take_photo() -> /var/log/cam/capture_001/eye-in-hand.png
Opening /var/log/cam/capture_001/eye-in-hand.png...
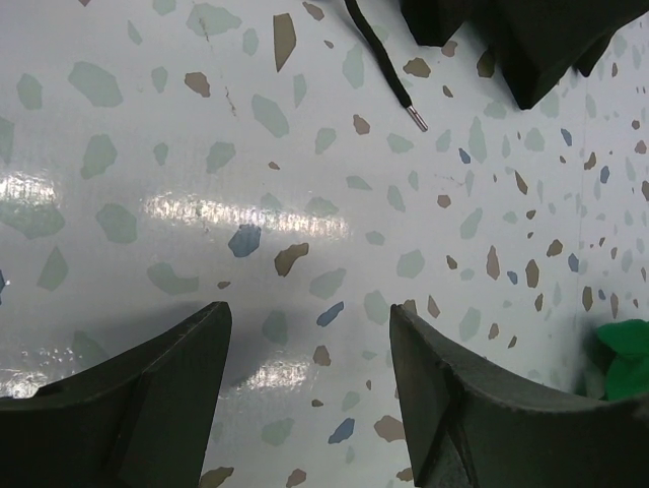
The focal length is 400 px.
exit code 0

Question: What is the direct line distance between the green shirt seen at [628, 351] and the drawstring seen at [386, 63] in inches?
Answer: 9.9 inches

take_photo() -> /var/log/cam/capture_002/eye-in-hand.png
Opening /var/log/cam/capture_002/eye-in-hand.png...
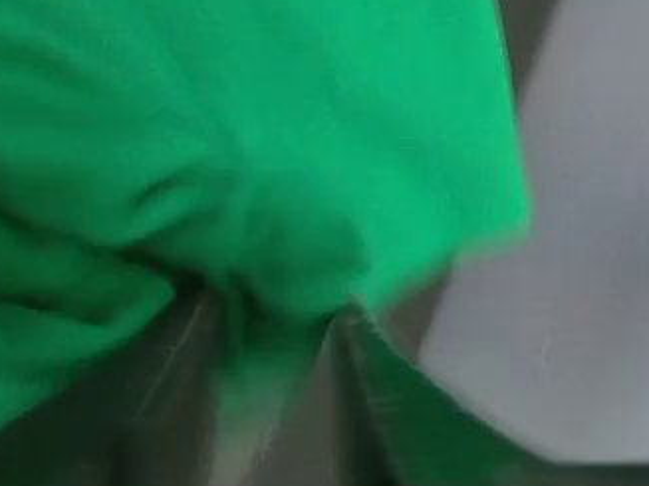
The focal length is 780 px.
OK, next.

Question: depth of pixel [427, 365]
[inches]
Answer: 10.5 inches

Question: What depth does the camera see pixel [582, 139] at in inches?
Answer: 11.2 inches

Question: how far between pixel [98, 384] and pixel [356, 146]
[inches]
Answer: 4.0 inches

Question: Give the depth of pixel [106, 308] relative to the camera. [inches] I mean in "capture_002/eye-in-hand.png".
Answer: 5.9 inches

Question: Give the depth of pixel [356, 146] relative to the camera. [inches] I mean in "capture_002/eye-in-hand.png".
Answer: 7.1 inches

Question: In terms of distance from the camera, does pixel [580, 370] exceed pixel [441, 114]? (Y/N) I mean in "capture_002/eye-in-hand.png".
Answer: Y

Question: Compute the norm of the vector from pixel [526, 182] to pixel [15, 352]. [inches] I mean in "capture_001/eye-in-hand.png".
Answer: 11.0 inches

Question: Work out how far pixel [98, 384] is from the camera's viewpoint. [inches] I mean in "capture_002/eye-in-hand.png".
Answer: 3.7 inches

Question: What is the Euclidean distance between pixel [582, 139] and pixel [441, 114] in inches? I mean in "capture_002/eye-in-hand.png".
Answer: 4.5 inches

